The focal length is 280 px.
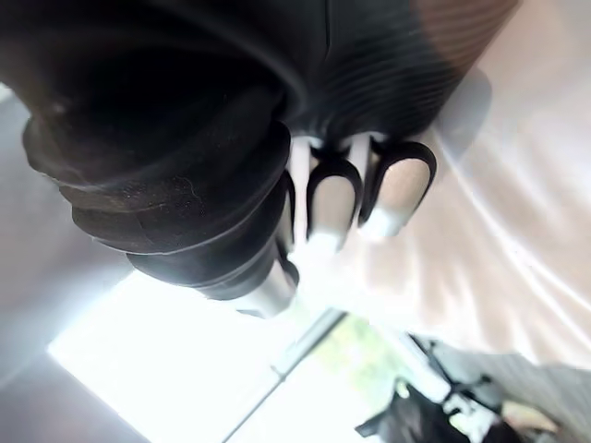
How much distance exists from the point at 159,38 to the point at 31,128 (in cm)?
2.9

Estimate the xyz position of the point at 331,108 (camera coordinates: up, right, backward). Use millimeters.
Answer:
(36, 12, -80)

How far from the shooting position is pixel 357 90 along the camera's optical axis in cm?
7.8

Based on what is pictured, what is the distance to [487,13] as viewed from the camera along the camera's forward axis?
0.235ft

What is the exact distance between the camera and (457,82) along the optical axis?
0.286ft

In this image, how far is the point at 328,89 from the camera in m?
0.07

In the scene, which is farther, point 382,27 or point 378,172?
point 378,172

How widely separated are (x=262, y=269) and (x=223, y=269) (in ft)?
0.06

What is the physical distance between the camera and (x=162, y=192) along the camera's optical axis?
53 millimetres

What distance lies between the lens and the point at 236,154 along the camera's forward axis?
5.8 centimetres

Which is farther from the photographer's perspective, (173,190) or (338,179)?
(338,179)

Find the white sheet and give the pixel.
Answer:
[518,231]

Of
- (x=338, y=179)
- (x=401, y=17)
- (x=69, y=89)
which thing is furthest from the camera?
(x=338, y=179)

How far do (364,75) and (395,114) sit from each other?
17 millimetres

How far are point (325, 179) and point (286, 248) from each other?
2.7 centimetres

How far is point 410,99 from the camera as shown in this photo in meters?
0.08

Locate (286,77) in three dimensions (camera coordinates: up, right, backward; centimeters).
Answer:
(3.5, -0.1, -6.3)

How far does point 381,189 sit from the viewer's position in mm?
90
